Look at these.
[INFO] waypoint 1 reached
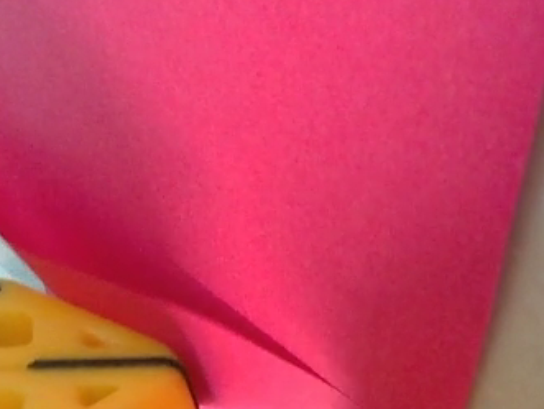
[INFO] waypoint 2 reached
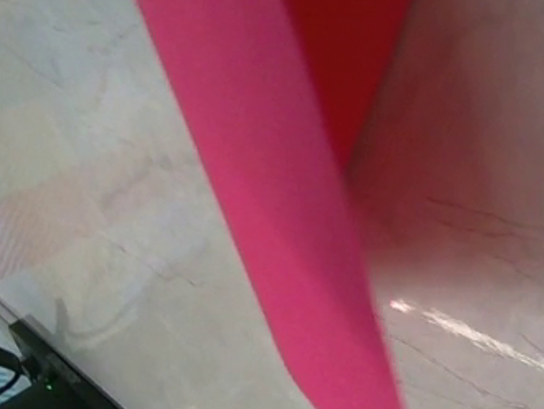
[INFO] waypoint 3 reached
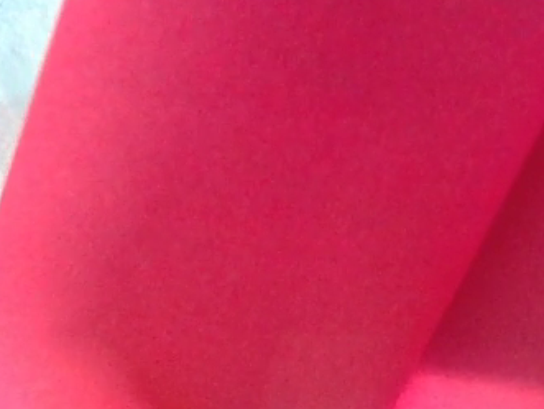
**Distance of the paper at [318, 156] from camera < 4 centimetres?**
Nope.

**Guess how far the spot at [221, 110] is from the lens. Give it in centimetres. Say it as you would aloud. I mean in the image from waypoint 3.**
Seven centimetres.

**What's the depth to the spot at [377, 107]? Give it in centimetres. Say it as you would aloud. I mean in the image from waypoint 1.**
Six centimetres.

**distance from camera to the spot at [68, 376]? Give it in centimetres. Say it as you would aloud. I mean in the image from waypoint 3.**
Eight centimetres.

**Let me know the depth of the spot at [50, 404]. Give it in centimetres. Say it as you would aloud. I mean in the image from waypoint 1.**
Nine centimetres.

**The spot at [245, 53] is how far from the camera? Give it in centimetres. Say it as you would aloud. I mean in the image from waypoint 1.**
Seven centimetres.

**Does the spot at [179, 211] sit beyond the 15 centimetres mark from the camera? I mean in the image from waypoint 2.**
Yep.

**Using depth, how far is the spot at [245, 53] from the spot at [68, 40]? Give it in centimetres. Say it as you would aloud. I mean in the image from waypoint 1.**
Three centimetres.

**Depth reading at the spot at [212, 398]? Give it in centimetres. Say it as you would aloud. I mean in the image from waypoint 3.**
Nine centimetres.

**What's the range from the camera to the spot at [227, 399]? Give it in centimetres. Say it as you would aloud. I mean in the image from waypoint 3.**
Nine centimetres.

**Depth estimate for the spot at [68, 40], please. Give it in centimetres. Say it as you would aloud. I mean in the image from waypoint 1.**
Nine centimetres.

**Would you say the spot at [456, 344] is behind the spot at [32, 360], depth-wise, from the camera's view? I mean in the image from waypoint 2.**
Nope.

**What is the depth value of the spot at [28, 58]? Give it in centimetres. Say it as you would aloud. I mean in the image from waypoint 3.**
Fourteen centimetres.

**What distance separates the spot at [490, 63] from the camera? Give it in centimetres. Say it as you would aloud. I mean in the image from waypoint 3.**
Six centimetres.

